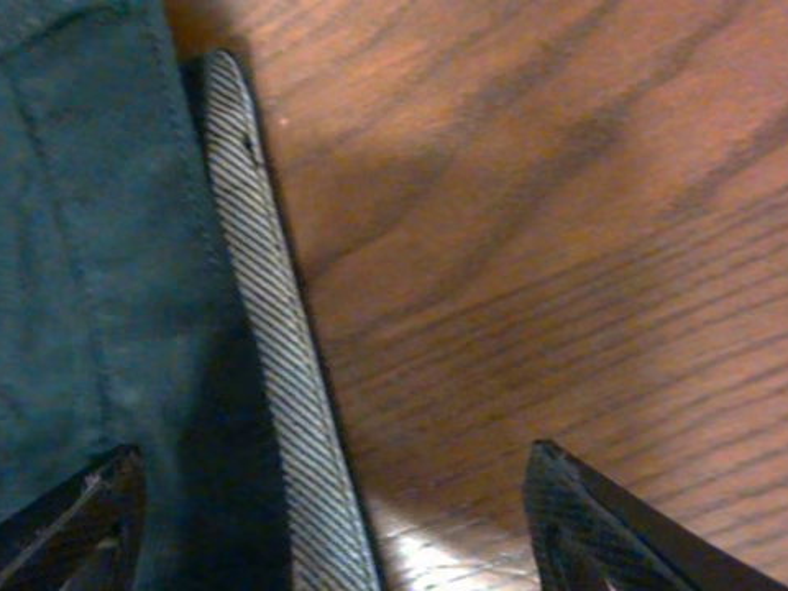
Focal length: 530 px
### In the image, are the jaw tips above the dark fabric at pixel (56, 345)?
No.

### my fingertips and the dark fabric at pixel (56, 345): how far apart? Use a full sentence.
Measured from the fingertips, the dark fabric at pixel (56, 345) is 0.07 m away.

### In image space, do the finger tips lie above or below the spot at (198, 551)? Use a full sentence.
In the photo, the finger tips are above the spot at (198, 551).

